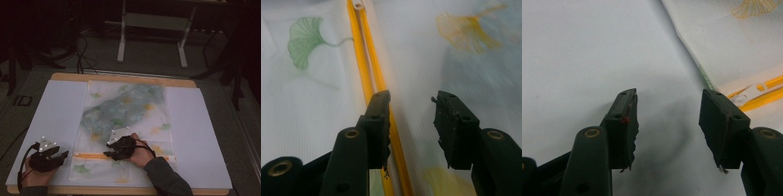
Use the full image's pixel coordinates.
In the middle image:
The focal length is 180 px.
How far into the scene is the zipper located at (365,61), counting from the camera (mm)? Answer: Roughly 146 mm
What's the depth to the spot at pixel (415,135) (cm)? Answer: Roughly 10.4 cm
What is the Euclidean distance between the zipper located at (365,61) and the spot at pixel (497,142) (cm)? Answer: Roughly 11.2 cm
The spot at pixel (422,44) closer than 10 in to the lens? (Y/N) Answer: Y
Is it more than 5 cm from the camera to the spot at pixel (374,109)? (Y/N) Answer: Y
